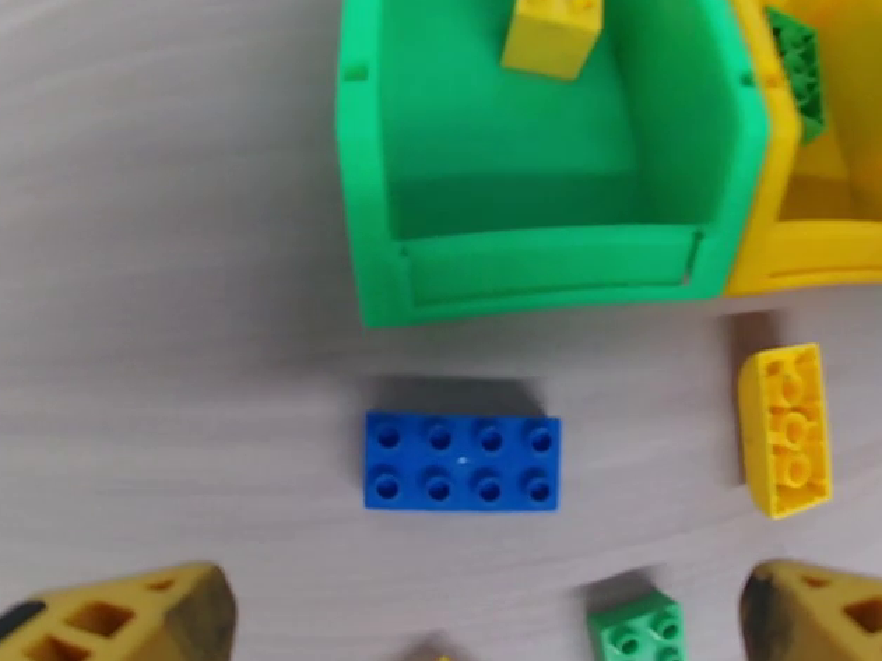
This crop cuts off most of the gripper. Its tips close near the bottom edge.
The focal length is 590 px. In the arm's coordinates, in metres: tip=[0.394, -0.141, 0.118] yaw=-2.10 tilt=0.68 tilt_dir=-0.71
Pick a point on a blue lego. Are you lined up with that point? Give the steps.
Blue lego: at (460, 460)
Spot straight below the gripper: (434, 520)
Error right in the image ≈ 0.007 m
Error up in the image ≈ 0.022 m
Image right, in the arm's axes = (cos(yaw), sin(yaw)) = (cos(-2.10), sin(-2.10)) = (-0.505, -0.863)
Image up, in the arm's axes = (-sin(yaw), cos(yaw)) = (0.863, -0.505)
Move = error right · image right + error up · image up = 0.007 · (-0.505, -0.863) + 0.022 · (0.863, -0.505) = (0.015, -0.017) m
Goal = tip + move = (0.394, -0.141) + (0.015, -0.017) = (0.409, -0.158) m
Length of the move = √(0.015² + (-0.017)²) = 0.023 m
Lined up (within 0.02 m)? 0.023 ≥ 0.02, so no
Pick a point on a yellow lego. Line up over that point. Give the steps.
Yellow lego: at (552, 14)
Spot straight below the gripper: (434, 520)
Error right in the image ≈ 0.035 m
Error up in the image ≈ 0.174 m
Image right, in the arm's axes = (cos(yaw), sin(yaw)) = (cos(-2.10), sin(-2.10)) = (-0.505, -0.863)
Image up, in the arm's axes = (-sin(yaw), cos(yaw)) = (0.863, -0.505)
Move = error right · image right + error up · image up = 0.035 · (-0.505, -0.863) + 0.174 · (0.863, -0.505) = (0.132, -0.118) m
Goal = tip + move = (0.394, -0.141) + (0.132, -0.118) = (0.526, -0.259) m
Length of the move = √(0.132² + (-0.118)²) = 0.177 m
Lined up before the move (within 0.02 m)? 0.177 ≥ 0.02, so no
